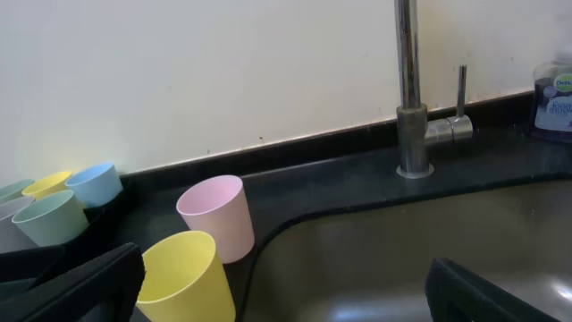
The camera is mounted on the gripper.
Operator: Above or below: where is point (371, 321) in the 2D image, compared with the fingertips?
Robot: below
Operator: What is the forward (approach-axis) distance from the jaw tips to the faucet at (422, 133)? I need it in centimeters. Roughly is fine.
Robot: 27 cm
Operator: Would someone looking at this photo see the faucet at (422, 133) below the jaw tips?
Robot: no
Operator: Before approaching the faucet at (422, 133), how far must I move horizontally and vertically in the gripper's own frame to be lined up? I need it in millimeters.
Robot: 167 mm to the right, then 64 mm down
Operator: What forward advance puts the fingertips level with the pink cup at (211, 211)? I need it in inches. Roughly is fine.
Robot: 7 in
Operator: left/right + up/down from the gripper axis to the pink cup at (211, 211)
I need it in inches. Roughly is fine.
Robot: 3 in to the left, then 4 in down
